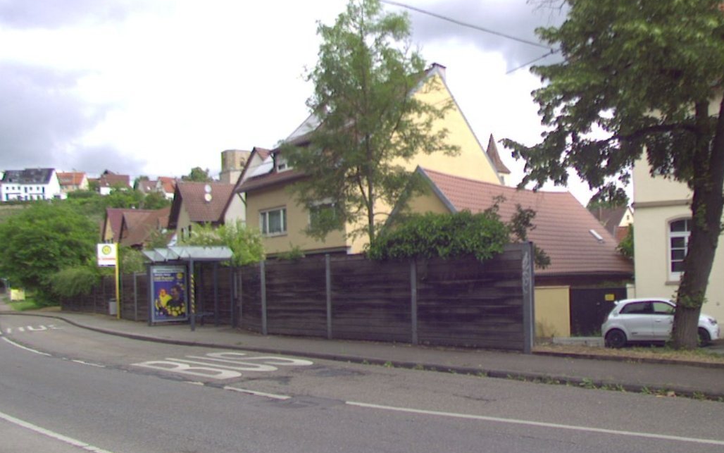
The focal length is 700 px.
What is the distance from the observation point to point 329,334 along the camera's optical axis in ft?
57.2

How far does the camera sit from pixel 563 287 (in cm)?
2556

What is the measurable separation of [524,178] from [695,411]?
7.54m

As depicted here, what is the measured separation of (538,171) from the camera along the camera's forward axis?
14.9 m

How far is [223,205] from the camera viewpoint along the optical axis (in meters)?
59.9

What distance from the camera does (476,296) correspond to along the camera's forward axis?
45.8ft

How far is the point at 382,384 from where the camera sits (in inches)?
429

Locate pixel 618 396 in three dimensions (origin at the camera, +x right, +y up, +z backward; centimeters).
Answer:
(338, -217, -892)

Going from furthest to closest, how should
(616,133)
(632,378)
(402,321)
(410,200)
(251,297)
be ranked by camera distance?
(251,297) > (410,200) > (616,133) > (402,321) > (632,378)

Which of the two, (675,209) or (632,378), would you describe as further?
(675,209)

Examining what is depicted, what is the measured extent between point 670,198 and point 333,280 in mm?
13258

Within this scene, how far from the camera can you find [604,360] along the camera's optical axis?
1172cm

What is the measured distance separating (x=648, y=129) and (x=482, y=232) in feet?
14.2

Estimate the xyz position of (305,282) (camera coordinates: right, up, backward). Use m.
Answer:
(-1.46, -1.44, -18.36)

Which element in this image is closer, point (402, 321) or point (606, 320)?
point (402, 321)

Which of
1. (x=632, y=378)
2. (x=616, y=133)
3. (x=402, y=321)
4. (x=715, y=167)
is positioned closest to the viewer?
(x=632, y=378)

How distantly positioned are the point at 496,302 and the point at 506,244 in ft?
3.95

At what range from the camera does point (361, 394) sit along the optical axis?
10.0m

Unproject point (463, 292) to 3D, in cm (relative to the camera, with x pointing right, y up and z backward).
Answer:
(208, -131, -1423)

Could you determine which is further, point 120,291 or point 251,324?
point 120,291

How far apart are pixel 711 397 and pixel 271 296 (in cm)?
1309

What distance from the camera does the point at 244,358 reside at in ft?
51.3

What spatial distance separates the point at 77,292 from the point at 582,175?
1371 inches
